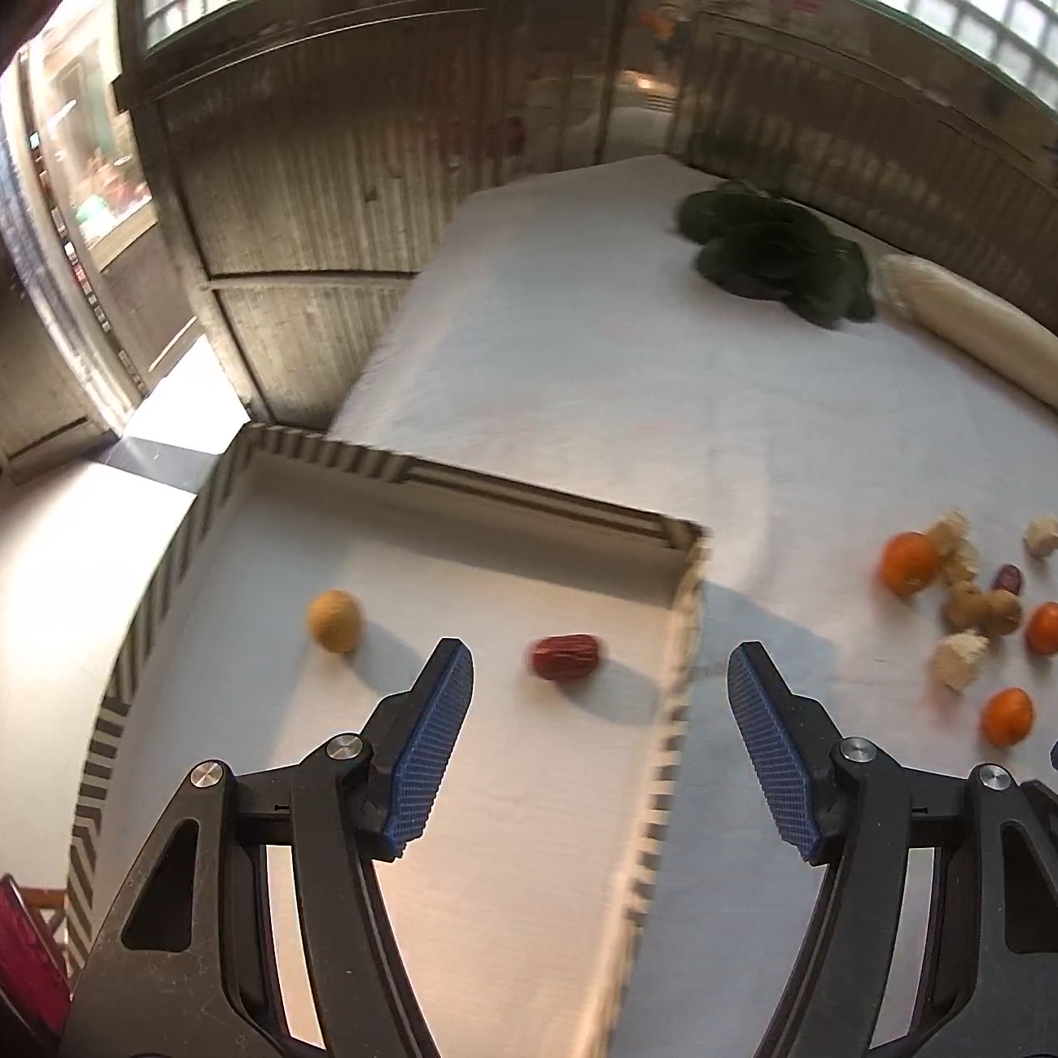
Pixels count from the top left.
<question>In pixel coordinates with the origin at the top-left and y increasing downward, which has the larger y value: the white radish or the red date?
Options: the white radish | the red date</question>
<answer>the red date</answer>
<question>Suppose you tipped the photo onto its side so its top edge faced right. Which of the white radish or the red date would sit nearer the right edge?
Options: the white radish | the red date</question>
<answer>the white radish</answer>
<question>At a constant speed, which of the white radish or the red date would the camera reach sooner if heading straight for it?
Options: the red date | the white radish</question>
<answer>the red date</answer>
<question>If the photo were cut vertically halfway between the red date and the white radish, would the red date be on the left or right piece?
Options: left | right</question>
<answer>left</answer>
<question>If your gaze crosses the photo side to side and lands on the round yellow fruit @ (334, 621) later than the red date, which edge is it heading toward, right or left?
Options: left | right</question>
<answer>left</answer>
<question>Copying the photo's arrangement of the round yellow fruit @ (334, 621) and the white radish onto a shelf, which side would the round yellow fruit @ (334, 621) occupy, right or left?
Options: right | left</question>
<answer>left</answer>
